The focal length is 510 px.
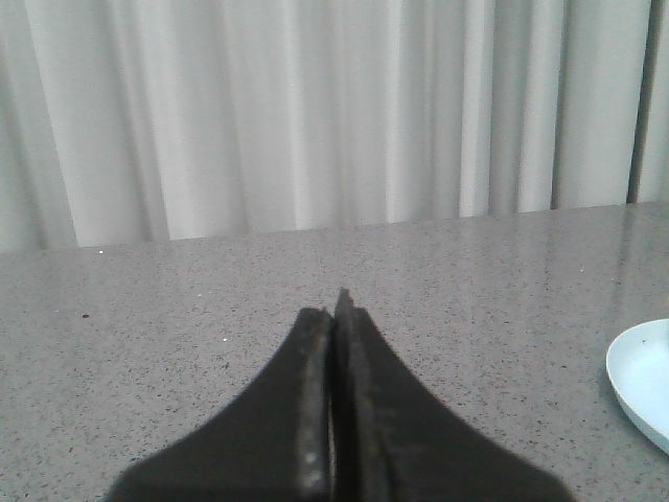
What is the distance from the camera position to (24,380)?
1.433 feet

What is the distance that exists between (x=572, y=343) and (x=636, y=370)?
5.5 centimetres

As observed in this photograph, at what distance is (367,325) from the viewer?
0.353ft

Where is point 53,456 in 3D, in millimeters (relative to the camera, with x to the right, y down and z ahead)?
(-191, 155, 350)

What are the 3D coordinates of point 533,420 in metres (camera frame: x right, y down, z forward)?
(0.136, 0.132, 0.355)

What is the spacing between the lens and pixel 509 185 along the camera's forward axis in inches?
30.19

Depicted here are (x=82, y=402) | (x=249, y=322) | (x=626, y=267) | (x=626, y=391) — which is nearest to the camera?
(x=626, y=391)

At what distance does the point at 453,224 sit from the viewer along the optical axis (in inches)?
28.85

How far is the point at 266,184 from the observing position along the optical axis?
734mm

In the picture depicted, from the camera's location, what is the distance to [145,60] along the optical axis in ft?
2.176

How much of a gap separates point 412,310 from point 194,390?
218mm

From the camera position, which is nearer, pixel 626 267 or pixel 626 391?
pixel 626 391

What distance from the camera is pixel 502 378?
1.313 feet

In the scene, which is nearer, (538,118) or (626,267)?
(626,267)

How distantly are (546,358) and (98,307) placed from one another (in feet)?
1.464

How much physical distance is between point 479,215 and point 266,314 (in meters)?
0.386

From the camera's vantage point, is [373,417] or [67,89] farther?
[67,89]

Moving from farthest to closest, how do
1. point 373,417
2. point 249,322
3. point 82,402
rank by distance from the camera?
point 249,322 > point 82,402 > point 373,417

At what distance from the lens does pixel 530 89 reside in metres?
0.714

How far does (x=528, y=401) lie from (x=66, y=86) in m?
0.643

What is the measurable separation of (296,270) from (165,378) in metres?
0.223

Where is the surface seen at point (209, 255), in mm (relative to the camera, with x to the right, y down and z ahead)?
(-166, 37, 675)

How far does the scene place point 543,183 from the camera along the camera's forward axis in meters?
0.753
